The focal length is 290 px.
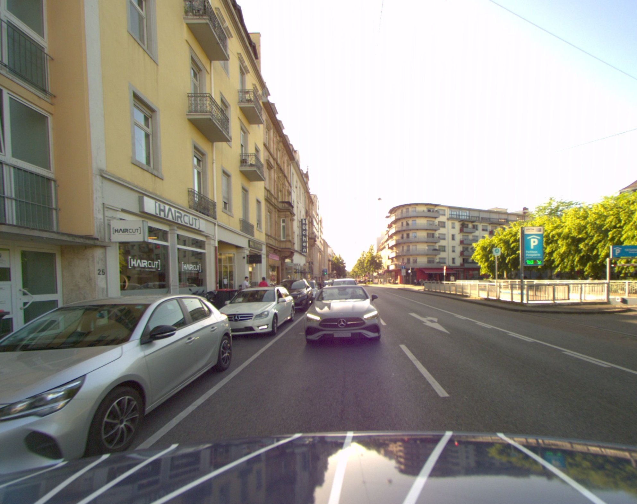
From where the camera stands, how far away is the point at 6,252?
7.34m

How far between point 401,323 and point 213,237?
10.2m

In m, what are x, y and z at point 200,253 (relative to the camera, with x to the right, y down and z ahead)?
(-5.38, 0.17, 14.37)

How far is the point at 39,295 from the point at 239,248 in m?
11.7

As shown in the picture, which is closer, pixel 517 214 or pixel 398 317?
pixel 398 317

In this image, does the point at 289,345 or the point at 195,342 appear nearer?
the point at 195,342

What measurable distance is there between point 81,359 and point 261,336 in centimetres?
508

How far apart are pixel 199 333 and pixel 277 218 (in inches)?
978

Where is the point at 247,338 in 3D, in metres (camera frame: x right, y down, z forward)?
(-1.85, 2.32, 7.90)

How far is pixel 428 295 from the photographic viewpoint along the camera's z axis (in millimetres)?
25199

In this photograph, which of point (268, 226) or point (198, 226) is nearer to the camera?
point (198, 226)

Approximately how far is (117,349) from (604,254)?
2851cm

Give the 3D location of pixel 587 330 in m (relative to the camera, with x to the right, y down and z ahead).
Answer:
(8.55, 2.46, 8.16)

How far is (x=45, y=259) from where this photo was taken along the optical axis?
334 inches

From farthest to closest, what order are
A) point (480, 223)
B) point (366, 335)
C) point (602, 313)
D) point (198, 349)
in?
point (480, 223) → point (602, 313) → point (366, 335) → point (198, 349)

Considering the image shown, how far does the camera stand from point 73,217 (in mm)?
8466

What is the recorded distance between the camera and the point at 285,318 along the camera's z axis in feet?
33.1

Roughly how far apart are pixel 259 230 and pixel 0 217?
1562 cm

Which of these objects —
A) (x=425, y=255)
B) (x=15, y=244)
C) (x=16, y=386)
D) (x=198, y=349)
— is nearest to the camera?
(x=16, y=386)

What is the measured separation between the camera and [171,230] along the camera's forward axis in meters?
12.1

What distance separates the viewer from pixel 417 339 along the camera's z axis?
7.38m

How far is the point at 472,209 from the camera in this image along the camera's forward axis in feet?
227

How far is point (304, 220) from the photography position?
41872mm
